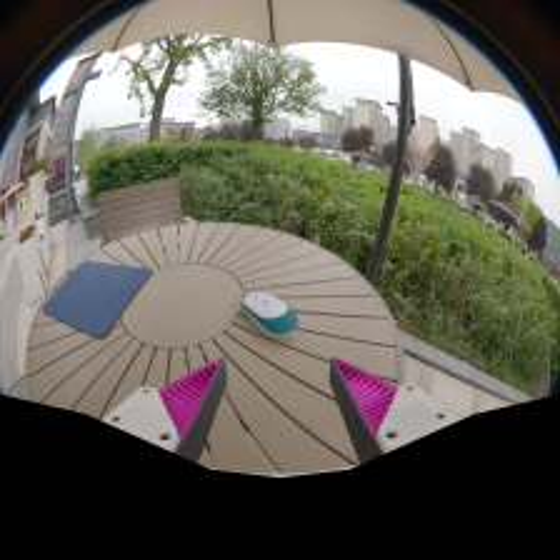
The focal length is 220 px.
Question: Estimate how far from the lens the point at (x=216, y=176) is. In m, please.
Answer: 2.292

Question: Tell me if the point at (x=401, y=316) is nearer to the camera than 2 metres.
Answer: yes

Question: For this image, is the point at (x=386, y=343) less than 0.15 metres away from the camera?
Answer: no

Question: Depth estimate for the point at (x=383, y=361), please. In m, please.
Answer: 0.289

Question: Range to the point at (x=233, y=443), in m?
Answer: 0.177

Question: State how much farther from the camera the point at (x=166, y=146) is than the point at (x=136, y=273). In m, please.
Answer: 2.242

